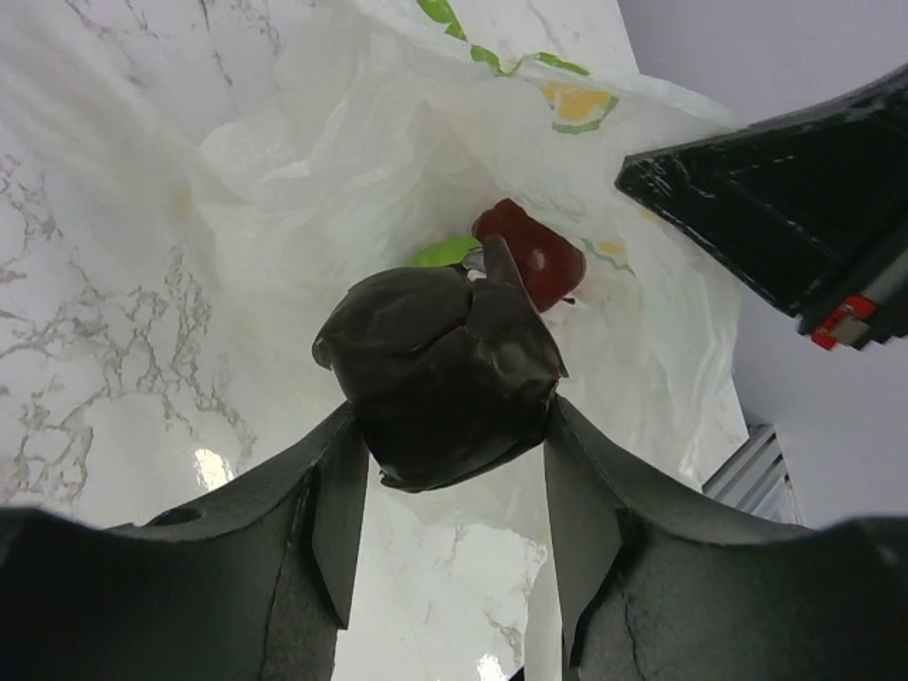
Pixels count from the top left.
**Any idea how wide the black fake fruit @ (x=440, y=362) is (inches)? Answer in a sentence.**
My estimate is 2.0 inches.

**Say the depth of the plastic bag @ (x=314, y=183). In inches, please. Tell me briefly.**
Maybe 14.0 inches.

